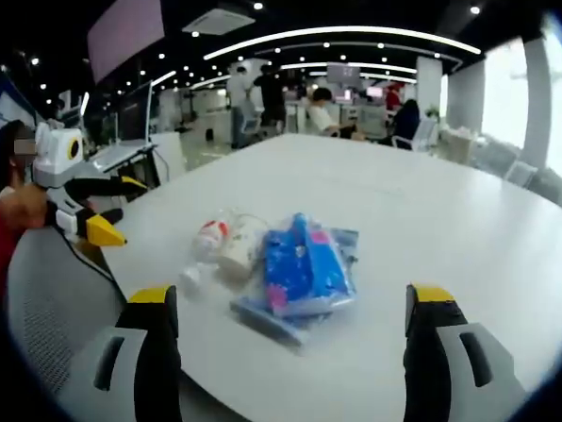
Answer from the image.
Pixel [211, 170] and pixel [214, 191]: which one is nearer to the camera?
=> pixel [214, 191]
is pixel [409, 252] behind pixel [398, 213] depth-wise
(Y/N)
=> N.
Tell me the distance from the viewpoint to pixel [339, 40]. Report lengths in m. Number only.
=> 3.475
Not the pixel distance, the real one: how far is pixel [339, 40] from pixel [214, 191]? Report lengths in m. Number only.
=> 5.365
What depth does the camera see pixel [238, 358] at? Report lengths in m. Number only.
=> 0.181
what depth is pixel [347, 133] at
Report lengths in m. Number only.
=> 2.421
